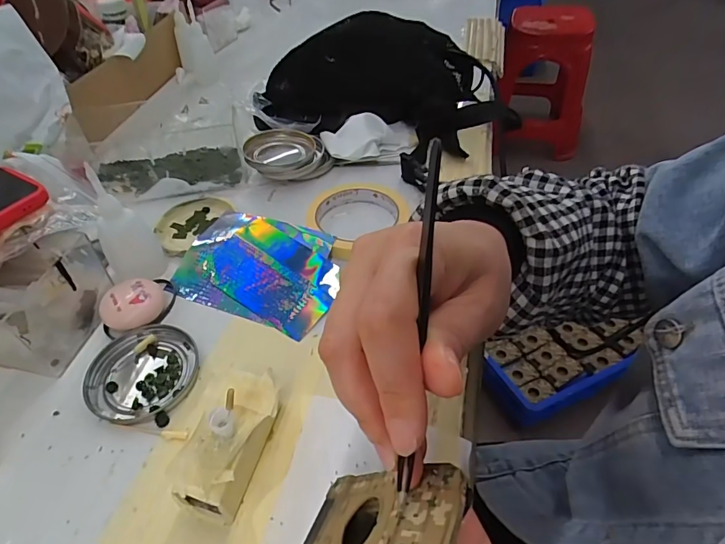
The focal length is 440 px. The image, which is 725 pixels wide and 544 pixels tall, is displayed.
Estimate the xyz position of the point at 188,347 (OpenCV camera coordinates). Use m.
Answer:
(-0.136, 0.058, 0.338)

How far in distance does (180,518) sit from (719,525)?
0.274 m

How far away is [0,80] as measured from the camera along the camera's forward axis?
0.400 m

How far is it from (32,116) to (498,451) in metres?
0.581

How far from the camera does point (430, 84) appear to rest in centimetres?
53.8

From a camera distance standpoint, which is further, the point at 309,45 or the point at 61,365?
the point at 309,45

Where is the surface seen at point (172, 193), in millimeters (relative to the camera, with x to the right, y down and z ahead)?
(-208, -86, 474)

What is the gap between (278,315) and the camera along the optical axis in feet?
1.176

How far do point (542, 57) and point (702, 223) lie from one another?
5.812 ft

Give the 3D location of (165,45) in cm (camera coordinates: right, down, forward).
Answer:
(-31.3, -35.8, 68.8)

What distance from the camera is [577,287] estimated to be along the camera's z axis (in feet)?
0.910

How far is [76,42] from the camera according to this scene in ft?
1.769

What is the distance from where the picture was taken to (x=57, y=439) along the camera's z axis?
28.8cm

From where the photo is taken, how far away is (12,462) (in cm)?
27.7

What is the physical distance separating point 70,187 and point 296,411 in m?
0.287

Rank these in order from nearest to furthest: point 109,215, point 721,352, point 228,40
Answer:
point 721,352, point 109,215, point 228,40

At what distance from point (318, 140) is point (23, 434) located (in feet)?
1.280

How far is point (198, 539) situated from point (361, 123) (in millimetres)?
438

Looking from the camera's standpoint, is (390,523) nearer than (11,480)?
Yes

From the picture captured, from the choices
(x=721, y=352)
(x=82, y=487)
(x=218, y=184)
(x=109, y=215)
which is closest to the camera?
(x=721, y=352)

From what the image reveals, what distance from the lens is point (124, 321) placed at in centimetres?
33.9

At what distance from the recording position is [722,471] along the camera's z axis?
0.700ft
